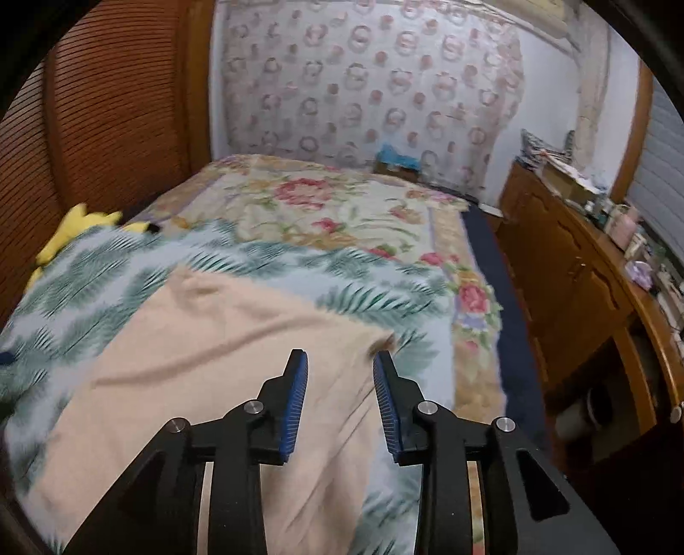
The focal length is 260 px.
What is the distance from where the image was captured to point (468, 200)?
64.56 inches

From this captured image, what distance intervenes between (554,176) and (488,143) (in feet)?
1.880

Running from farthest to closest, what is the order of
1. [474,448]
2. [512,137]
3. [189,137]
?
[512,137]
[189,137]
[474,448]

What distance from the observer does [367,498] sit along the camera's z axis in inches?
5.77

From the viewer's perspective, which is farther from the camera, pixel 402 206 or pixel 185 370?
pixel 402 206

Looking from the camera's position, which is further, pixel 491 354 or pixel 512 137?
pixel 512 137

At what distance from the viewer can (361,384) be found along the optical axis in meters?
0.202

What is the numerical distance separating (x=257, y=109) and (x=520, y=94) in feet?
6.227

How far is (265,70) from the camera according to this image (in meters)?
1.372

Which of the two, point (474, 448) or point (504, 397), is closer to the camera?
point (474, 448)

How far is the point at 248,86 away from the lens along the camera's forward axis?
147.0cm

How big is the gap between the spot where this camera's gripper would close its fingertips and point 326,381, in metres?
0.079

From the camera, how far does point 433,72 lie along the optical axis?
4.006 feet

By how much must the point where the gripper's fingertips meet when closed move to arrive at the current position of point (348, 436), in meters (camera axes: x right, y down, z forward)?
(0.003, 0.068, 0.043)

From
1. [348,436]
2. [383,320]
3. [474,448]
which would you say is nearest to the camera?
[474,448]

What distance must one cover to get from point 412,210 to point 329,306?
0.894 meters

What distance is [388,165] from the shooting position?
1590 mm

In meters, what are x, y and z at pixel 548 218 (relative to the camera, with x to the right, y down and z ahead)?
(1.105, -0.394, 1.091)

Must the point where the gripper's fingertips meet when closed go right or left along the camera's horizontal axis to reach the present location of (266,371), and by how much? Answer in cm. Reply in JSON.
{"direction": "left", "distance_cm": 6.3}

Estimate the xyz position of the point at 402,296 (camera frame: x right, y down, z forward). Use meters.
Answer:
(0.065, 0.005, 0.289)

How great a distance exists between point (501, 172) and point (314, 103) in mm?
1416

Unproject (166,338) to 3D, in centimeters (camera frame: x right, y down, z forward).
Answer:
(-16.5, 4.4, 21.0)

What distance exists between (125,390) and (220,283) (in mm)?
154

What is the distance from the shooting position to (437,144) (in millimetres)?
1553

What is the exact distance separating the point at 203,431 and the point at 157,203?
1.043 m

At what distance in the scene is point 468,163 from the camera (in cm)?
156.4

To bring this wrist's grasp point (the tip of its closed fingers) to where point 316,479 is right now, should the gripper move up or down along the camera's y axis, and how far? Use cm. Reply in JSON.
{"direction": "down", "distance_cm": 8.7}
